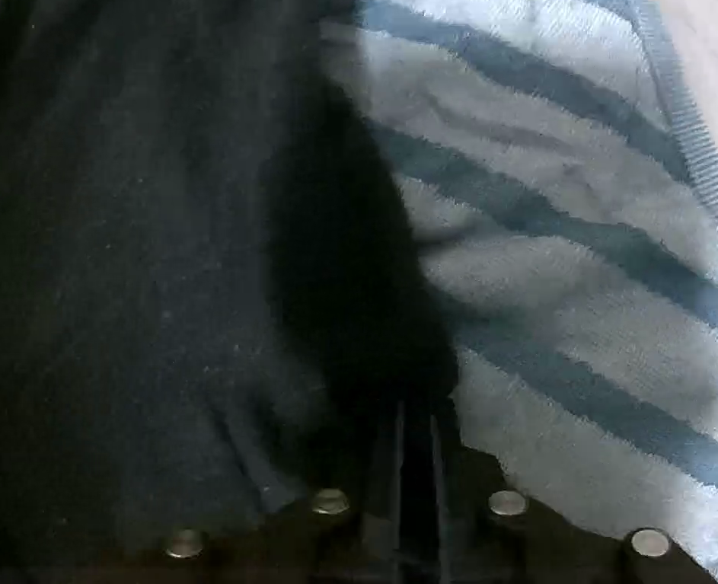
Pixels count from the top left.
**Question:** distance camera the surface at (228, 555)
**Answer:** approximately 6.5 cm

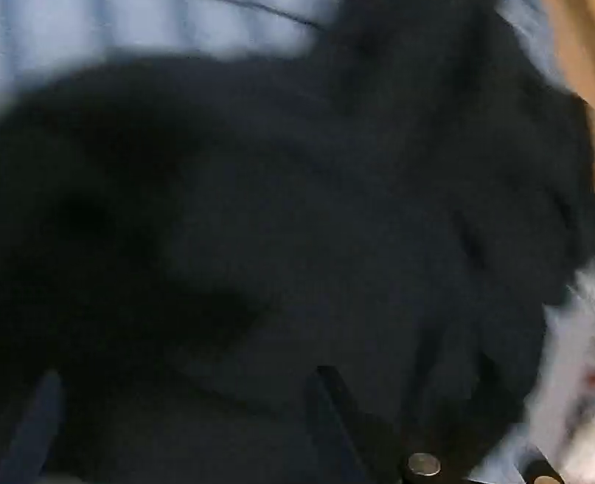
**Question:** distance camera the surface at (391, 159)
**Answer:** approximately 27.2 cm

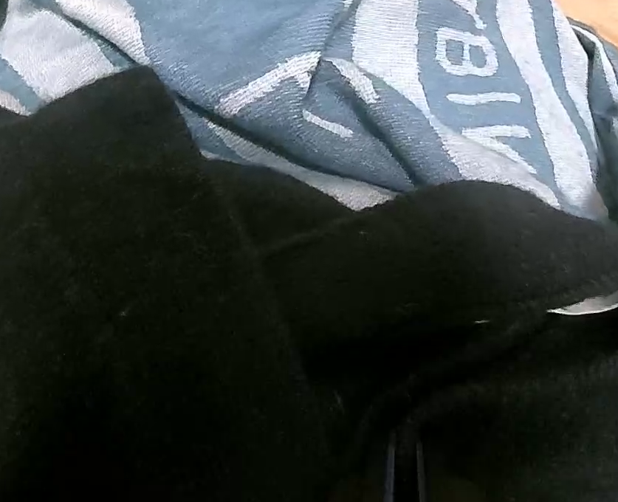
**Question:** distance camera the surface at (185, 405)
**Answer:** approximately 10.0 cm

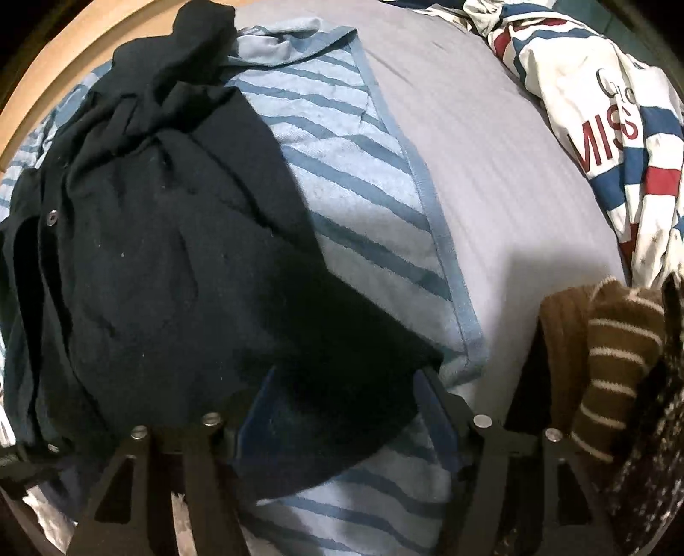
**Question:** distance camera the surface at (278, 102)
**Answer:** approximately 26.3 cm

